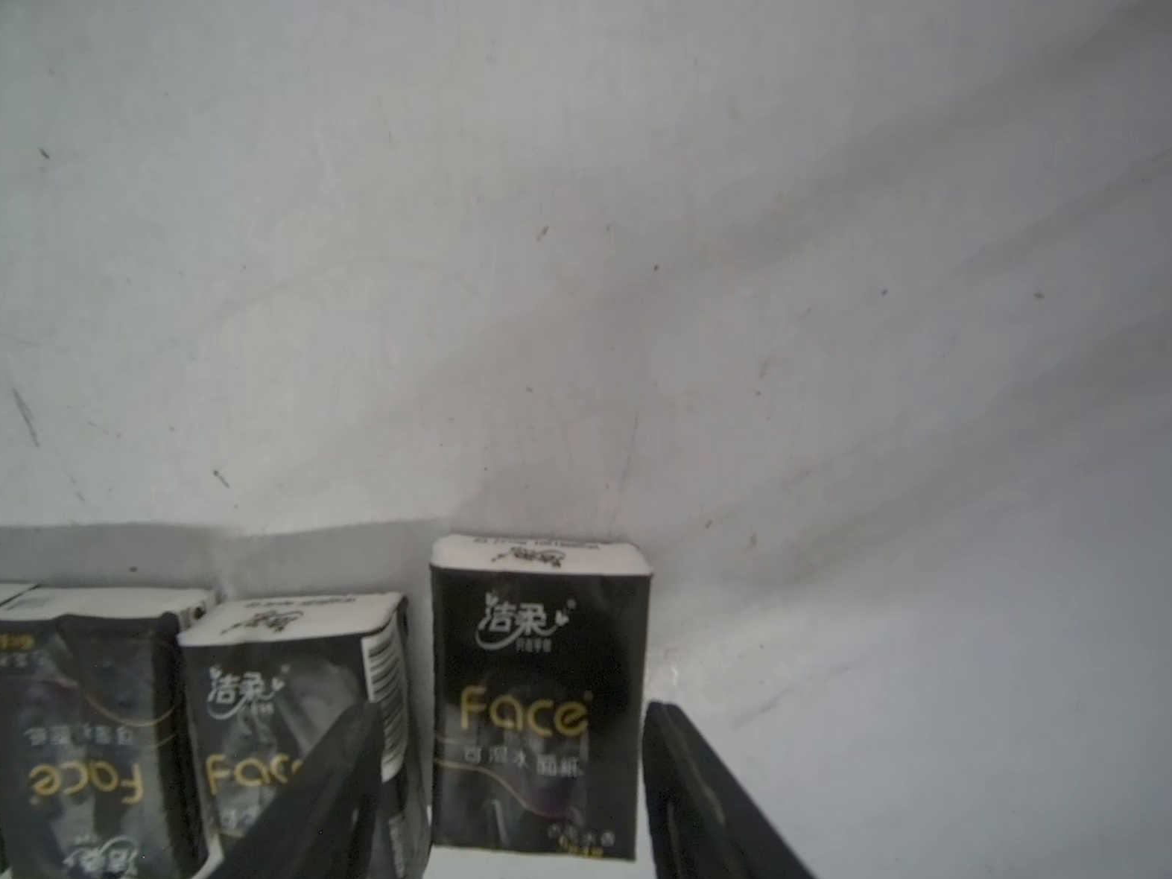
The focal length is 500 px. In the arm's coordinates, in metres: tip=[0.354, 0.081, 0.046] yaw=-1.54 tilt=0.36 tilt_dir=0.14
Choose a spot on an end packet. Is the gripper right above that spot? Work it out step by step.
End packet: at (542, 682)
Going straight down, the gripper lands at: (520, 704)
Error right in the image ≈ 0.004 m
Error up in the image ≈ 0.005 m
Image right, in the arm's axes = (cos(yaw), sin(yaw)) = (cos(-1.54), sin(-1.54)) = (0.031, -1.000)
Image up, in the arm's axes = (-sin(yaw), cos(yaw)) = (1.000, 0.031)
Move = error right * image right + error up * image up = 0.004 * (0.031, -1.000) + 0.005 * (1.000, 0.031) = (0.005, -0.004) m
Target = tip + move = (0.354, 0.081) + (0.005, -0.004) = (0.359, 0.077) m
Length of the move = sqrt(0.005^2 + (-0.004)^2) = 0.006 m
Lined up (within 0.02 m)? 0.006 < 0.02, so yes
